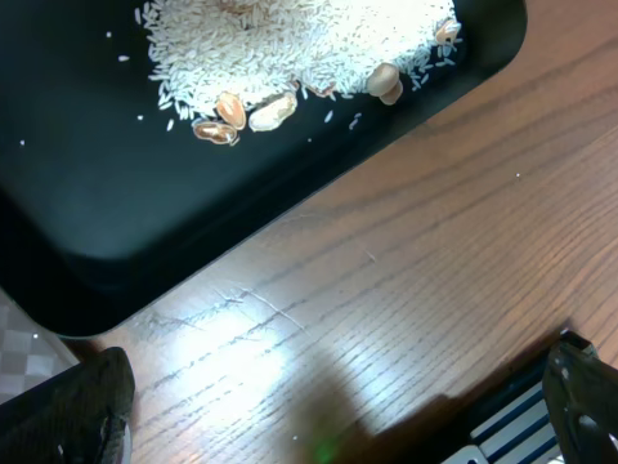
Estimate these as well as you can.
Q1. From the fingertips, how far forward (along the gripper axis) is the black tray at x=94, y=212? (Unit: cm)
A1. Still 13 centimetres.

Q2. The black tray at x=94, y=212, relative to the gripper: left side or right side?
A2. Left for the black tray at x=94, y=212.

